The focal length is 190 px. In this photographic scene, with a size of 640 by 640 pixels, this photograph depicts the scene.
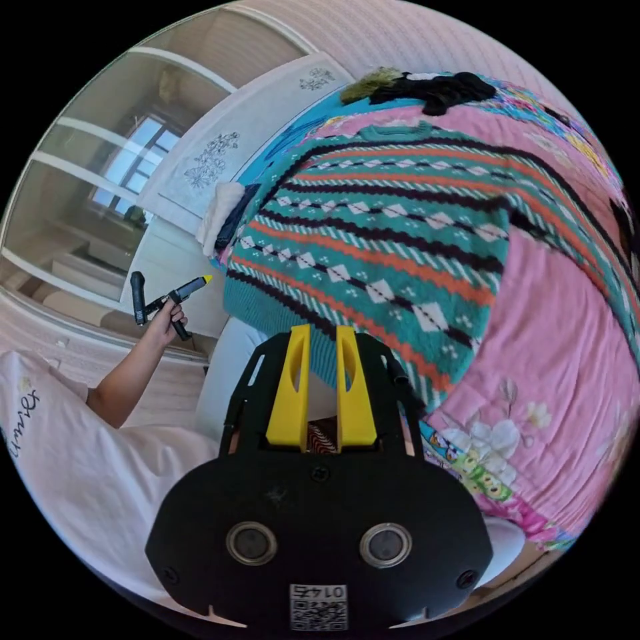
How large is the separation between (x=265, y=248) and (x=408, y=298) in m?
0.319

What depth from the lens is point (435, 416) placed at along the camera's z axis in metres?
0.176

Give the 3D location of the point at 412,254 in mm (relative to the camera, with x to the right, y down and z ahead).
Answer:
(116, -93, 214)

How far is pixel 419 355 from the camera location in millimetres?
186

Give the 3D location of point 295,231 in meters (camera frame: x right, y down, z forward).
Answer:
(-0.055, -0.195, 0.350)

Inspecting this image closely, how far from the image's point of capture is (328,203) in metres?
0.320

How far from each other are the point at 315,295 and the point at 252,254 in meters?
0.217

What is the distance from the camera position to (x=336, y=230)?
0.955 ft

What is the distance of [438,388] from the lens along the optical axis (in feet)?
0.555

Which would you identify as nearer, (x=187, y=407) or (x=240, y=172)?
(x=240, y=172)

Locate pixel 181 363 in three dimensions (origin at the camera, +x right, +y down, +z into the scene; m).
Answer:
(-1.135, 0.289, 1.254)

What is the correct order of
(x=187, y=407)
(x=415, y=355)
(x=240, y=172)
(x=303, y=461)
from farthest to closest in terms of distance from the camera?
(x=187, y=407) → (x=240, y=172) → (x=415, y=355) → (x=303, y=461)

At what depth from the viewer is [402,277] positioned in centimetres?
21.5

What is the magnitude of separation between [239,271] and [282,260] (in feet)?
0.408

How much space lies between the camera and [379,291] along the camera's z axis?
0.229 metres

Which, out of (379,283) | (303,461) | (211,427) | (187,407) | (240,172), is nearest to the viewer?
(303,461)

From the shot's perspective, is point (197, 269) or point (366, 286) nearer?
point (366, 286)

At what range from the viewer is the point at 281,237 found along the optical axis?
0.369 metres

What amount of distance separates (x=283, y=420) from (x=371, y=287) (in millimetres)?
209

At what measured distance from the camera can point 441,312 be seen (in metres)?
0.181

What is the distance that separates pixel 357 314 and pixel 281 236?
0.255m

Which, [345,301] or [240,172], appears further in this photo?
[240,172]

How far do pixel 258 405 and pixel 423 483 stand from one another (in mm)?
65
